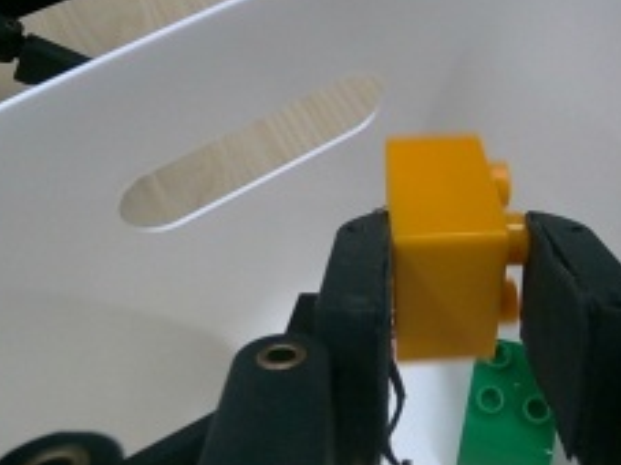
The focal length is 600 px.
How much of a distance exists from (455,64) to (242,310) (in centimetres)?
11.8

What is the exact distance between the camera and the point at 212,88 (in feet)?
0.502

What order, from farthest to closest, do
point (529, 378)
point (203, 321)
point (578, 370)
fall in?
point (203, 321) → point (529, 378) → point (578, 370)

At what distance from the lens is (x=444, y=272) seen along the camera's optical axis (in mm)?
99

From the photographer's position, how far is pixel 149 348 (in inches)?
8.29

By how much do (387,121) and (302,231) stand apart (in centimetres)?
5.0

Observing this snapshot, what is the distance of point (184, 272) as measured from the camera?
0.658 feet

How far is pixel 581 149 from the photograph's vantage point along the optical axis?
0.169m

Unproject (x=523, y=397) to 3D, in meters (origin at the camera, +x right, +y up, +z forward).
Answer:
(0.074, -0.057, 0.198)

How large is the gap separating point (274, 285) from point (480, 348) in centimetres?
12.3

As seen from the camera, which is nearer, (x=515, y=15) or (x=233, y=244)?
(x=515, y=15)

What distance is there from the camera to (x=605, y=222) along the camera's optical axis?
0.178 metres

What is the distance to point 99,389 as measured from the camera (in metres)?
0.189

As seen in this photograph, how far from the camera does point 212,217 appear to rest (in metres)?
0.189

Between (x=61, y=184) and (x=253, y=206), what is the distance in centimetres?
5.8

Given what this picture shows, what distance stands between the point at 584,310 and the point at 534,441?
0.466ft

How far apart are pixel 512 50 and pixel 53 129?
4.84 inches

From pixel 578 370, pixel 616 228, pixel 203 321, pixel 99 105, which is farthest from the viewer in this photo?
pixel 203 321

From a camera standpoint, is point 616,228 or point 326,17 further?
point 616,228

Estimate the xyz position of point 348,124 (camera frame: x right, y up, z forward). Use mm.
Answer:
(20, 56, 306)

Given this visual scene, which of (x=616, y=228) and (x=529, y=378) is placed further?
(x=529, y=378)

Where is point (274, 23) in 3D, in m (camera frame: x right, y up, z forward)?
(-0.008, 0.051, 0.146)

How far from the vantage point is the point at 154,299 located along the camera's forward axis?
20.3 cm
